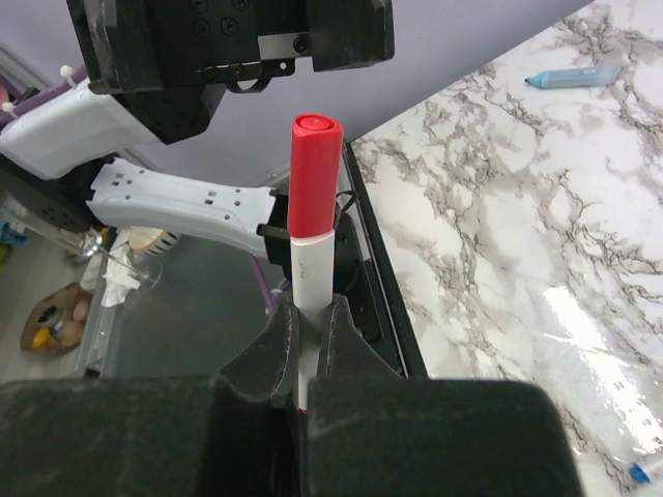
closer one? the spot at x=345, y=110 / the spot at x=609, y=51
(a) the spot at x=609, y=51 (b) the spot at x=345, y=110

a

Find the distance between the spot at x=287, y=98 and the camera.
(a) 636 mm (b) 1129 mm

a

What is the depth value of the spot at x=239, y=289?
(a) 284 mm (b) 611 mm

b

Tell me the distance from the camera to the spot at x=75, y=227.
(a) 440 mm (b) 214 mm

a

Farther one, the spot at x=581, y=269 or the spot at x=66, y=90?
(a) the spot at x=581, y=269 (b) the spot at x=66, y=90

a

